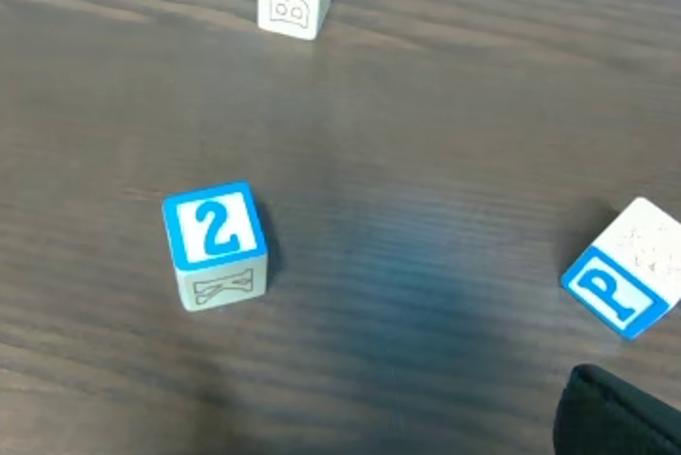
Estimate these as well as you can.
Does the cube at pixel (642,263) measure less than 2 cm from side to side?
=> No
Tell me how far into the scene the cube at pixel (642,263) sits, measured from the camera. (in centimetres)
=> 19.9 cm
